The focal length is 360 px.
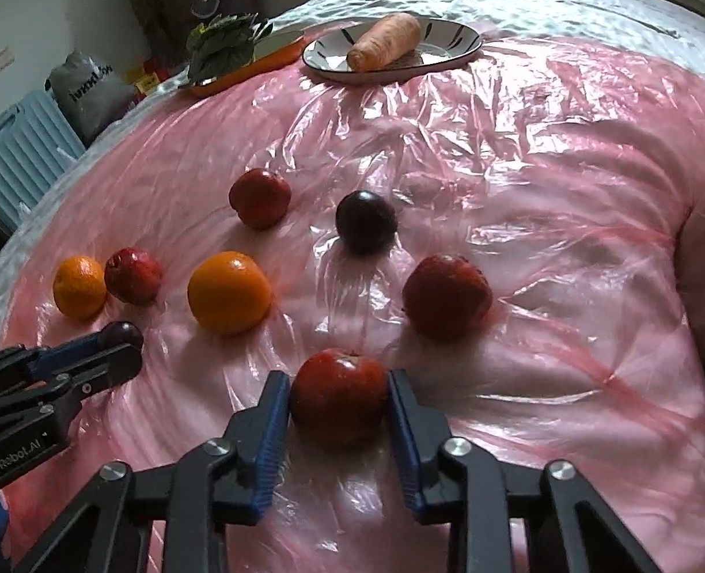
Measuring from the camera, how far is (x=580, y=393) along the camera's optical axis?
9.9 cm

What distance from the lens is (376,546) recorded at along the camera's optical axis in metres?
0.085

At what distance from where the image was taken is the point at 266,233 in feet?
0.614

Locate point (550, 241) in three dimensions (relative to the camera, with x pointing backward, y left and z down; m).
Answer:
(-0.137, -0.087, -0.020)

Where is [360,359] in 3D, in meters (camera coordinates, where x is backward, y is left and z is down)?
(-0.110, -0.003, 0.023)

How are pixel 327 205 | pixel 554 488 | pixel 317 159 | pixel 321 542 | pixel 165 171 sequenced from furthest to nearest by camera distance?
pixel 165 171 → pixel 317 159 → pixel 327 205 → pixel 321 542 → pixel 554 488

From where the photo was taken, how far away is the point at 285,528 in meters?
0.092

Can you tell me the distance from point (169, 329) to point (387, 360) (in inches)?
4.52

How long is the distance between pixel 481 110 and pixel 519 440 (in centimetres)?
19.4

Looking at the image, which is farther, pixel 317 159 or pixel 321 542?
pixel 317 159

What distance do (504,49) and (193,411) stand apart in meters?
0.378

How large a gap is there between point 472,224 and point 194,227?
0.527 feet

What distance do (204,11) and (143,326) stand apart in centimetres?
194.3

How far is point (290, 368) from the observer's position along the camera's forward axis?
5.29 inches

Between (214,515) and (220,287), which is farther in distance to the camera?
(220,287)

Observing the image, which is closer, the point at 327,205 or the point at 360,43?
the point at 327,205

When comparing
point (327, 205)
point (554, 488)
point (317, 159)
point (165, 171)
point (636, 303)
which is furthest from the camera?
point (165, 171)

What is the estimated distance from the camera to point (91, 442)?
124mm

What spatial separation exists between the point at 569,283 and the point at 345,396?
9.9cm

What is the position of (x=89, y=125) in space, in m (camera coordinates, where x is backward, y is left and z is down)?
(-1.027, 1.053, -0.658)

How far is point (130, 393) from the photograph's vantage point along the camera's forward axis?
0.468ft

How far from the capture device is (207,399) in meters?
0.133

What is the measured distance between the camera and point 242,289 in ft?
0.473
